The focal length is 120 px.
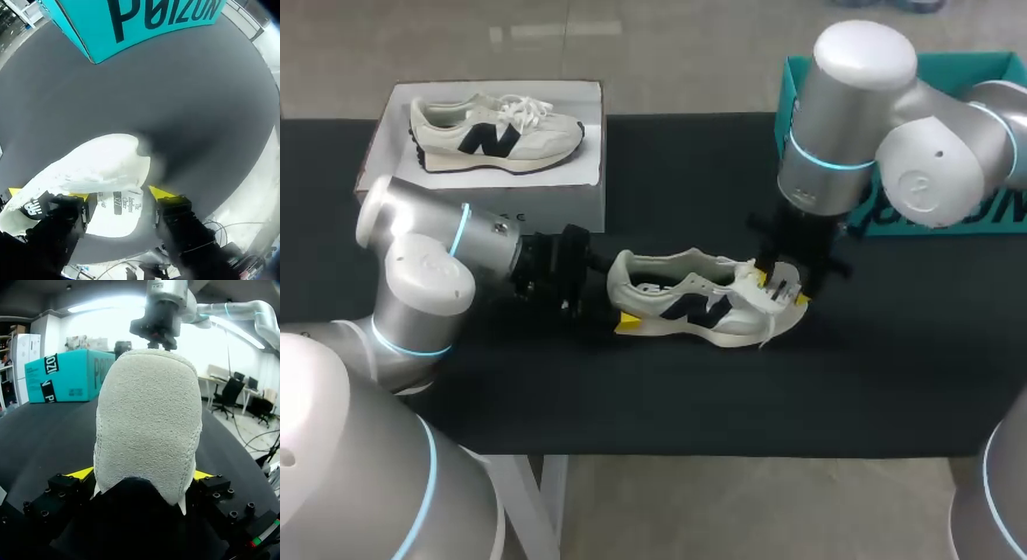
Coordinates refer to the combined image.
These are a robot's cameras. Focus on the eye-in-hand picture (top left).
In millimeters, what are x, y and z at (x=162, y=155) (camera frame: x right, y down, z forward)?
(35, 23, 185)

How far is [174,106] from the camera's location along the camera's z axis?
186 mm

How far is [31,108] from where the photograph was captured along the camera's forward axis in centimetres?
17.1

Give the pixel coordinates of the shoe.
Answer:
[85, 169]

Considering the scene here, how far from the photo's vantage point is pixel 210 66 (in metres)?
0.19

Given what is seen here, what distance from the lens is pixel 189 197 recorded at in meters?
0.19

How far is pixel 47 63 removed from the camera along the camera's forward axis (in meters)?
0.17

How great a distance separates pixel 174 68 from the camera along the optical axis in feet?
0.61

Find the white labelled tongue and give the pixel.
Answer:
(117, 211)

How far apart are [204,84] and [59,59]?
29.0 centimetres

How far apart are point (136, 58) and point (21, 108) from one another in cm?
26.5

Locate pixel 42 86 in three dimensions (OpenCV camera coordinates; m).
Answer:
(-0.191, -0.111, 0.172)

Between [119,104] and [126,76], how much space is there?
5.0 cm

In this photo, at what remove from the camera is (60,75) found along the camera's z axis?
17.4cm

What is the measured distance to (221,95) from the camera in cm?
19.1

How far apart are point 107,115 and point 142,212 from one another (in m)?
0.17
